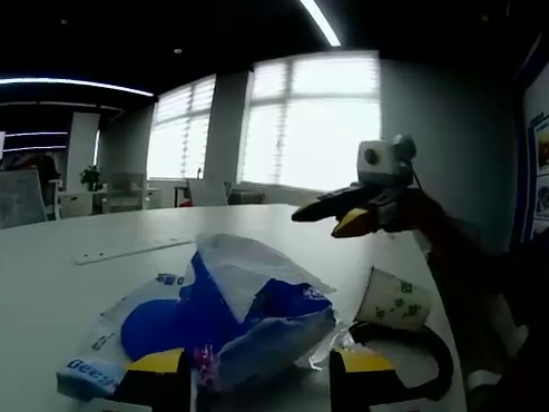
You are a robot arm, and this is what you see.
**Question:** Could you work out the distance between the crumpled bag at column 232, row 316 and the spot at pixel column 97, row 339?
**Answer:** 0.4 feet

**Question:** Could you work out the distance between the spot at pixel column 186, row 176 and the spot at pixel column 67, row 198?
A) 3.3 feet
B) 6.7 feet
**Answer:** B)

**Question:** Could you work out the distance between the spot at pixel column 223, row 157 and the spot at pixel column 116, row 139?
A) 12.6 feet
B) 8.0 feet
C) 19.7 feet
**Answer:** A)

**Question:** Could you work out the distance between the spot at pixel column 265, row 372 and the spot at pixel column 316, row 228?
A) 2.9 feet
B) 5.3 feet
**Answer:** A)

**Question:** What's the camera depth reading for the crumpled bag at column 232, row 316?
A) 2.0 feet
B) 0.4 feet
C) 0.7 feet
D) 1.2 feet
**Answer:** B)

